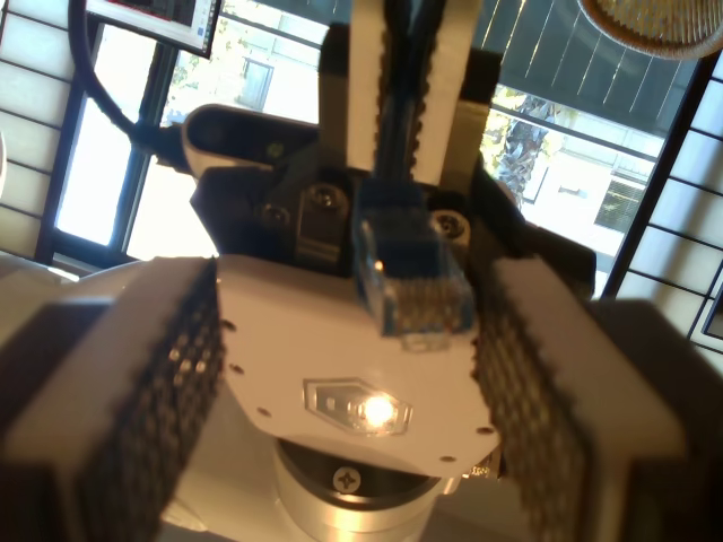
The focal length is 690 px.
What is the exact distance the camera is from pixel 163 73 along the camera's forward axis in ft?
9.013

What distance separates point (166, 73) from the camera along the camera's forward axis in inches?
108.24

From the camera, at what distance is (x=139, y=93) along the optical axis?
273.8cm

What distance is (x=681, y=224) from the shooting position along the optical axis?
2.066 metres

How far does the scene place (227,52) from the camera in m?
2.823

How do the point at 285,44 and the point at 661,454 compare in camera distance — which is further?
the point at 285,44

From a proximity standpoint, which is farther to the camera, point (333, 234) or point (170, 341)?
point (333, 234)

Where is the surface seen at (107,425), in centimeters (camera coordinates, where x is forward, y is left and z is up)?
(7.1, 2.6, -1.5)

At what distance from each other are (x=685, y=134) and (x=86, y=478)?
2.211 meters

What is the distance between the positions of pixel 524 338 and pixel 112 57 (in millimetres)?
2915

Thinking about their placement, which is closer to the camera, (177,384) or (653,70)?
(177,384)

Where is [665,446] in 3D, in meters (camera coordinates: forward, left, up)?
(0.068, -0.030, -0.017)

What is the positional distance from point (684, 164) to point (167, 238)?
1.731m

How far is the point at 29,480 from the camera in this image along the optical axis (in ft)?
0.214

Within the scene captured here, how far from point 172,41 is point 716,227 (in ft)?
5.602

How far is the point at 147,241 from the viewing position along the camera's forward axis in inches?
99.47

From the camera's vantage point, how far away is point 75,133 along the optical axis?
2423 millimetres

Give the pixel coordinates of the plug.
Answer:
(408, 283)
